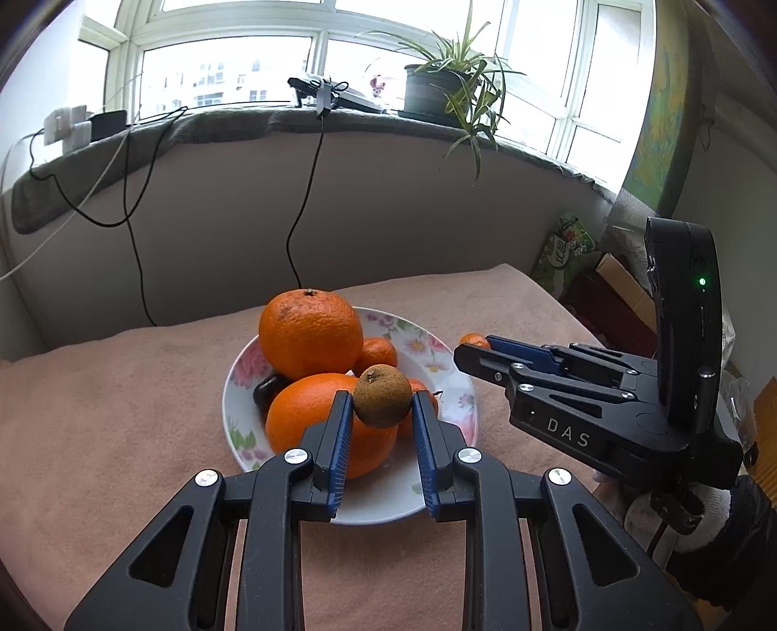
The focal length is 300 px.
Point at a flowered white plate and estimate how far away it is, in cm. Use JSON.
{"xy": [452, 384], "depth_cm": 22.4}
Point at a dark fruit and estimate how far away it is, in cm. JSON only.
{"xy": [267, 389], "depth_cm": 18.3}
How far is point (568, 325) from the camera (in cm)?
36.3
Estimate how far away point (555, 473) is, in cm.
6.5
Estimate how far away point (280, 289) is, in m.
0.451
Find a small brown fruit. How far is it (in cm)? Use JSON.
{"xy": [382, 396], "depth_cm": 11.1}
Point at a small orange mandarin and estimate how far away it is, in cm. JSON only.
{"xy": [474, 340], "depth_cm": 19.4}
